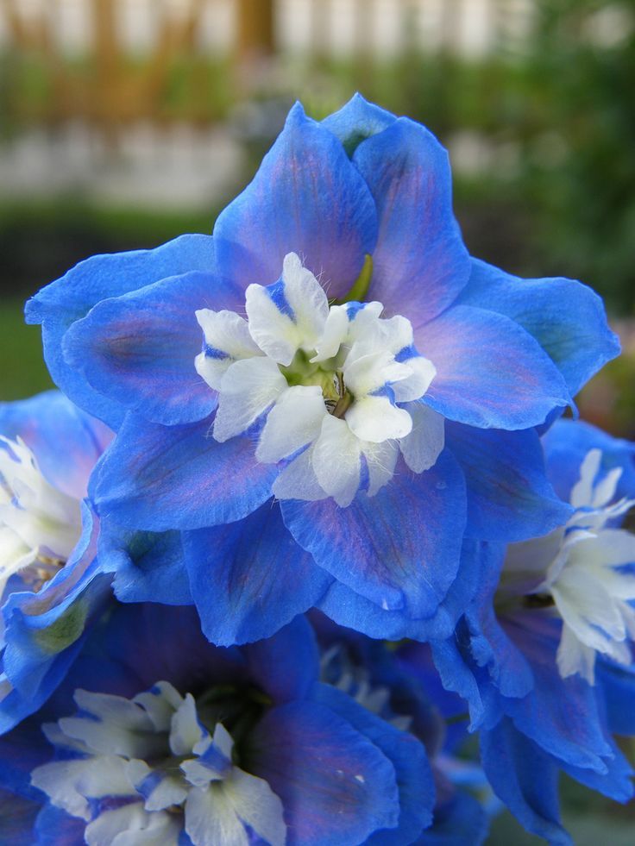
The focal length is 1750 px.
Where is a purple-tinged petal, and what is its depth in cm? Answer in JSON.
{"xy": [413, 222], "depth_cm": 19.8}
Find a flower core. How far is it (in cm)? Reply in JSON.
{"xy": [320, 387], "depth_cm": 18.8}
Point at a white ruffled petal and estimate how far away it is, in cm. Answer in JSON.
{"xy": [304, 300], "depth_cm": 18.8}
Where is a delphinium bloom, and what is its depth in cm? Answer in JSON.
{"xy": [324, 390], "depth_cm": 19.2}
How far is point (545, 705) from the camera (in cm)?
20.6
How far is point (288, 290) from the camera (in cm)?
18.8
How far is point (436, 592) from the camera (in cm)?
18.3
